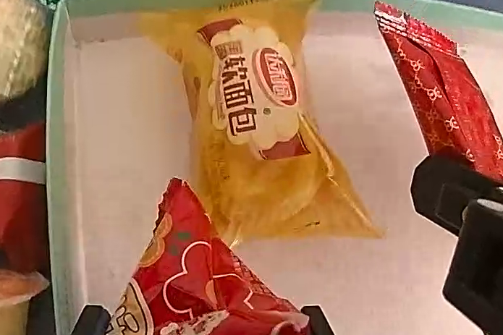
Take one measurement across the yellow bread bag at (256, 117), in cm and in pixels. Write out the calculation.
True size ≈ 8.1 cm
Edge pixels: (229, 4), (286, 236)
Apparent size = √((286 - 229)² + (236 - 4)²) = 239 px
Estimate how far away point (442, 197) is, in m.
0.118
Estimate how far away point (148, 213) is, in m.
0.170
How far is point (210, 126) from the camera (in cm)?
13.9
